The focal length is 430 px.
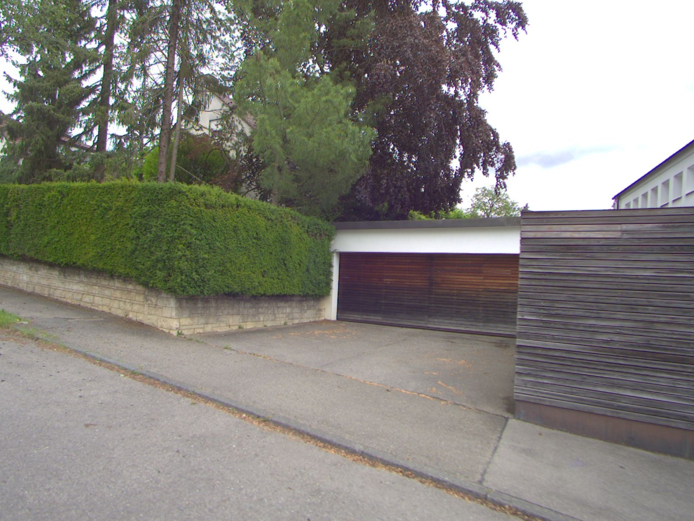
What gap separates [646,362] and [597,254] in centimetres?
113

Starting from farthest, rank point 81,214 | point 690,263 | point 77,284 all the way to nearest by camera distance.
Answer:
point 77,284
point 81,214
point 690,263

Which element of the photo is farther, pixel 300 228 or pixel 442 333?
pixel 442 333

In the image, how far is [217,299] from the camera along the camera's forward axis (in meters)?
8.33

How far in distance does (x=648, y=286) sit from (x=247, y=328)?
23.2 feet

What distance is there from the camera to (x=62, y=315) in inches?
301

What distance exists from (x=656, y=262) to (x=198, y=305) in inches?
270

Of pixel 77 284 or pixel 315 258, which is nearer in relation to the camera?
pixel 77 284

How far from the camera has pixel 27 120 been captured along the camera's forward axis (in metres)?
11.7

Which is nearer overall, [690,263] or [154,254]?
[690,263]

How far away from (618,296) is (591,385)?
931 mm

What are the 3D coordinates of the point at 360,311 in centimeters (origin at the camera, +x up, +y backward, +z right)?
(-139, -1214, 37)

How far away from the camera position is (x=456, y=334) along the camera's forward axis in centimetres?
1081

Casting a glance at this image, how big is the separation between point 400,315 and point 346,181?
3742 mm

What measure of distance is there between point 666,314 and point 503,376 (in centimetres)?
264

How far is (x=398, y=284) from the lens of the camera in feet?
38.6

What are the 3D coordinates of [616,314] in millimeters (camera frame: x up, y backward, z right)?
(-548, -4572, 2785)

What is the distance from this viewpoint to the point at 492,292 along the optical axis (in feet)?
35.1

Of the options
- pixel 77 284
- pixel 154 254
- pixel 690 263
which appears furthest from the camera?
pixel 77 284

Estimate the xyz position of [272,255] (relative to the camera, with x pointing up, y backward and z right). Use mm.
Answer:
(112, -9255, -1631)

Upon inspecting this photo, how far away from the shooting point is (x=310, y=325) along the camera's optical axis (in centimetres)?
1075

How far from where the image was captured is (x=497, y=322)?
34.4ft

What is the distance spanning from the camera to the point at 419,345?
881cm
